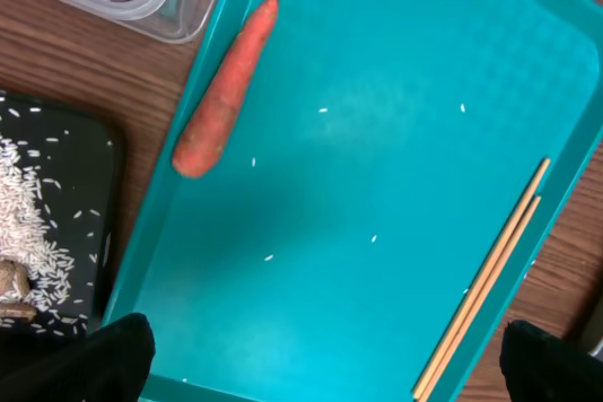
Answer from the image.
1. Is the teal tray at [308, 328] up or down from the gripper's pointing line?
Down
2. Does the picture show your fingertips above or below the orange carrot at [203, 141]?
Below
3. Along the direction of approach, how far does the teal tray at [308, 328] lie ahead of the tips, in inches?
About 6.2 inches
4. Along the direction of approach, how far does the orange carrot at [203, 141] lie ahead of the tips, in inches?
About 6.2 inches
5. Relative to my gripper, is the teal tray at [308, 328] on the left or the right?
Left
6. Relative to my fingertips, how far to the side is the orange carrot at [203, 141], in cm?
7.9 centimetres left
